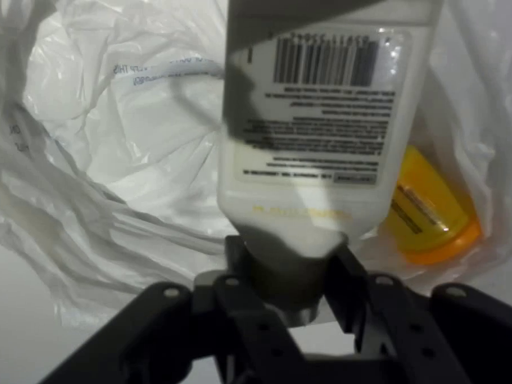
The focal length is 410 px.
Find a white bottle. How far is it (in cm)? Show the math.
Position in the image: (297, 195)
Endpoints: (220, 143), (402, 156)
Span in pixels = sqrt((402 - 220)^2 + (156 - 143)^2) = 182 px
Physical span: about 5.4 cm
Depth = focal length * physical span / span in pixels = 410 * 5.4 / 182 = 12.2 cm
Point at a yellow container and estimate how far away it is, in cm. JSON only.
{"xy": [425, 206], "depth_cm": 22.4}
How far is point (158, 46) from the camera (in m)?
0.234
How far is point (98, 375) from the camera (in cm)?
8.8
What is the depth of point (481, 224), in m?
0.230
